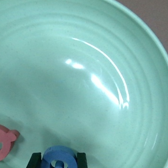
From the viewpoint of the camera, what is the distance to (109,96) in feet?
0.52

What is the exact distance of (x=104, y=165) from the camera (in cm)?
16.3

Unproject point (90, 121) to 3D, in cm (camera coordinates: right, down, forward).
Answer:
(0.6, 3.3, 16.0)

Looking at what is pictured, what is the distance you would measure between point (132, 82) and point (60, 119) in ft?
0.23

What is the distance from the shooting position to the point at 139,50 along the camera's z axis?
0.15 m

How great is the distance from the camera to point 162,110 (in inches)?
6.00

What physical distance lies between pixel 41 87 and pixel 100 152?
0.08 metres

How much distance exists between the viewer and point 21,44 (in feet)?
0.49

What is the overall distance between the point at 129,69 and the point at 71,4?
6.9 centimetres

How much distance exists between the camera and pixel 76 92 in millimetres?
157

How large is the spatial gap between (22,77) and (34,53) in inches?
0.87

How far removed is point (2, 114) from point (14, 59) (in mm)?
48

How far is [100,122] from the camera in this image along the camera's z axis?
0.527 ft

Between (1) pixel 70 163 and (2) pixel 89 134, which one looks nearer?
(1) pixel 70 163

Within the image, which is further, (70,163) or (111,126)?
(111,126)

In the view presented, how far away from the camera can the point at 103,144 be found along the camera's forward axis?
0.532 ft

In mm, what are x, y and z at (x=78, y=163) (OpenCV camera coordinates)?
(-4, 60, 135)

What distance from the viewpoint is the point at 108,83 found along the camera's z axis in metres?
0.16

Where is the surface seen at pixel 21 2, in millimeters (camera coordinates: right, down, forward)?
(-46, -60, 137)

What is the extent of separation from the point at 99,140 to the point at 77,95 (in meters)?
0.05
